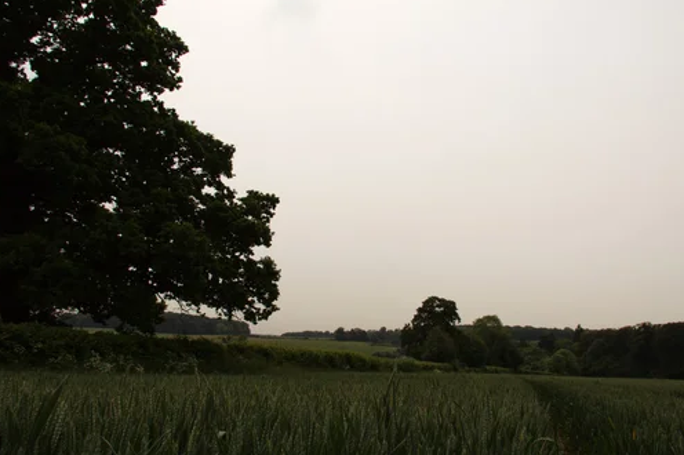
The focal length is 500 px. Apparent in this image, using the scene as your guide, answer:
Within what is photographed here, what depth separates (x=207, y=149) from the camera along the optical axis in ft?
79.2

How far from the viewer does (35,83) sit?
1973cm

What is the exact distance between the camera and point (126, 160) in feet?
70.8

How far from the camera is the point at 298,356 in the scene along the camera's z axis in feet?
125

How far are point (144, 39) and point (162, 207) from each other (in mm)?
7471

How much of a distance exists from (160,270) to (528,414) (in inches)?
692

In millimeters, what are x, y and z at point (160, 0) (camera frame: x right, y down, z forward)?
(-8797, -11009, 24302)

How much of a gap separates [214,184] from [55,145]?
7.98 m

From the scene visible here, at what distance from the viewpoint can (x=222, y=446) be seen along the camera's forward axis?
5.31 ft

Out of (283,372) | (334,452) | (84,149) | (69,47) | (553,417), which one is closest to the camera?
(334,452)

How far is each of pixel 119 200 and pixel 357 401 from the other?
18.8 m

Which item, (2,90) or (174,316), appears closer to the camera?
(2,90)

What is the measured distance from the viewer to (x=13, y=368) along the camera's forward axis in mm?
14971

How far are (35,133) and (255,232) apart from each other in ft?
28.8

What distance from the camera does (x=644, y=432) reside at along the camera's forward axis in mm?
4190

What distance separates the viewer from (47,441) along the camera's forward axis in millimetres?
1405

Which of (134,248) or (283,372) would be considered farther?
(283,372)

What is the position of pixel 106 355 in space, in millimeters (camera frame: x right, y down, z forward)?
(-8653, 4689, 18686)

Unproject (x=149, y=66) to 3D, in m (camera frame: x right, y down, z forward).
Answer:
(-8.52, -7.12, 22.25)

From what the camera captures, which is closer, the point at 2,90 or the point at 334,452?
the point at 334,452

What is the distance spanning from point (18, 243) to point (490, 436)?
18.5 meters

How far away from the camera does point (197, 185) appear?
2297 cm

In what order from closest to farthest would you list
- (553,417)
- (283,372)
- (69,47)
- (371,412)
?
(371,412) → (553,417) → (69,47) → (283,372)
